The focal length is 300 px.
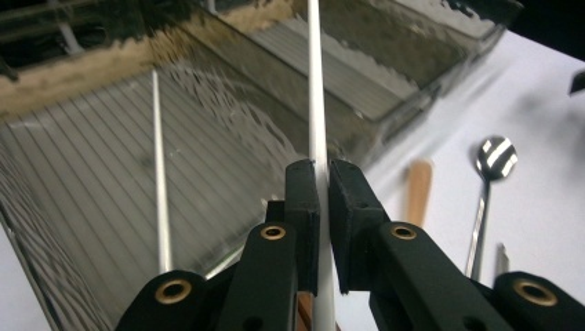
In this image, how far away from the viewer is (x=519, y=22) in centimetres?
52.8

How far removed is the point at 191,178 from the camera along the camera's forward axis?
0.795 feet

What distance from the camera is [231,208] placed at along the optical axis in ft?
0.754

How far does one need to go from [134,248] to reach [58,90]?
0.602 feet

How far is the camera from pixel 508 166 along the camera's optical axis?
28.2 cm

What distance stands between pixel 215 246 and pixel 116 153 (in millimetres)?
121

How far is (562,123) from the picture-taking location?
35.6 centimetres

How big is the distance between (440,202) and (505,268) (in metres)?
0.067

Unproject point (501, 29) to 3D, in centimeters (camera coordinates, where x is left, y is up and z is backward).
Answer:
(-26.3, 17.2, -37.3)

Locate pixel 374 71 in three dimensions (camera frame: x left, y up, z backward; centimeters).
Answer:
(-9.7, 11.2, -35.3)

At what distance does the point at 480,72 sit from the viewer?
40.8 cm

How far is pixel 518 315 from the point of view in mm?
50

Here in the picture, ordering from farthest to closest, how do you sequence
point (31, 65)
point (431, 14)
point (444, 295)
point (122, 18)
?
point (431, 14) > point (122, 18) > point (31, 65) > point (444, 295)

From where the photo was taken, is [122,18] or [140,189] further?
[122,18]

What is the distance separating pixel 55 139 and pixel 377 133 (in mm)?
263

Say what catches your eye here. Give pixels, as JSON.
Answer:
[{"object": "thin white chopstick", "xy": [316, 104]}]

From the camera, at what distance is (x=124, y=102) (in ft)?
0.939

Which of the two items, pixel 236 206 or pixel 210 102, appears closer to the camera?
pixel 236 206
